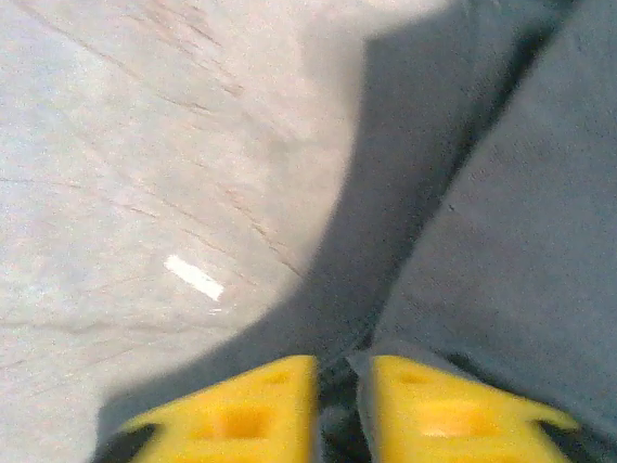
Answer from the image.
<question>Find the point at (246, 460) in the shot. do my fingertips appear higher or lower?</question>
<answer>higher</answer>
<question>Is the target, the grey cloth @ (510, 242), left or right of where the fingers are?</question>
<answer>right</answer>
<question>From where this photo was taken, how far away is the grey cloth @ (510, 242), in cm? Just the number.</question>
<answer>11.7</answer>
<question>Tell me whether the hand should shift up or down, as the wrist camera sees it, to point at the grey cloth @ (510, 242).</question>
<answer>up</answer>
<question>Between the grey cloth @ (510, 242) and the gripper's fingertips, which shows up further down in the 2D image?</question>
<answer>the gripper's fingertips</answer>
